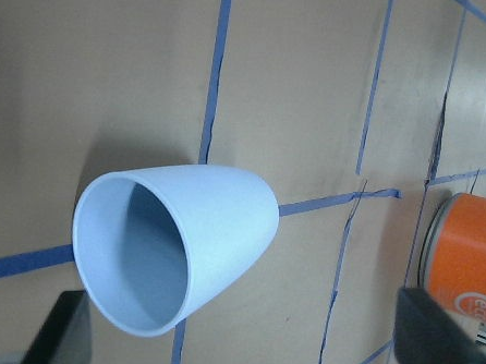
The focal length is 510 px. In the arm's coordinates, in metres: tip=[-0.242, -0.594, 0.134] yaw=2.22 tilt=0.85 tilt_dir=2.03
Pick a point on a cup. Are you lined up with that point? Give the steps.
Cup: at (166, 237)
Going straight down, the gripper lands at: (30, 193)
Error right in the picture ≈ 0.075 m
Error up in the picture ≈ -0.050 m
Picture right, in the arm's axes = (cos(yaw), sin(yaw)) = (cos(2.22), sin(2.22)) = (-0.605, 0.797)
Picture up, in the arm's axes = (-sin(yaw), cos(yaw)) = (-0.797, -0.605)
Move = error right · picture right + error up · picture up = 0.075 · (-0.605, 0.797) + (-0.050) · (-0.797, -0.605) = (-0.006, 0.090) m
Target = tip + move = (-0.242, -0.594) + (-0.006, 0.090) = (-0.248, -0.504) m
Distance to move = √((-0.006)² + 0.090²) = 0.090 m
Lined up (within 0.02 m)? 0.090 ≥ 0.02, so no
